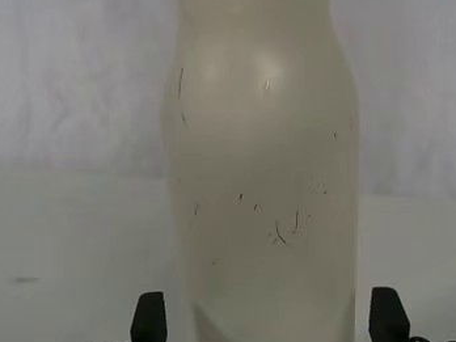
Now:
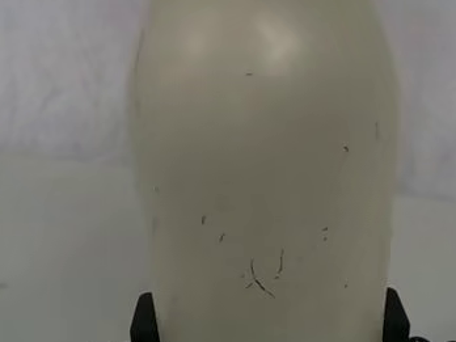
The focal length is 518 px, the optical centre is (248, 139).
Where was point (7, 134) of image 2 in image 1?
[21, 151]
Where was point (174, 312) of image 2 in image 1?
[205, 263]
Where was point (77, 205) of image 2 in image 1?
[94, 212]
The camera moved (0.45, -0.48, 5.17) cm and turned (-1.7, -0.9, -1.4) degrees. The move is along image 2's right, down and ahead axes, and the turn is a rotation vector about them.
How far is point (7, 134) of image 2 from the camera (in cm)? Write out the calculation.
Match in image 1: (21, 151)
Lens distortion: small
Without the rotation = (21, 151) rotated by (1.7, 0.9, 1.4) degrees = (31, 130)
Disparity in x = 31 − 7 = 24 px
Pixels from centre = 31 − 248 = -217 px
Depth = (focal length × move right − pixels from centre × move ahead) / disparity = (518 × 0.45 − (-217) × 5.17) / 24 = (233.1 − (-1121.89)) / 24 = 1354.99 / 24 = 56.5 cm
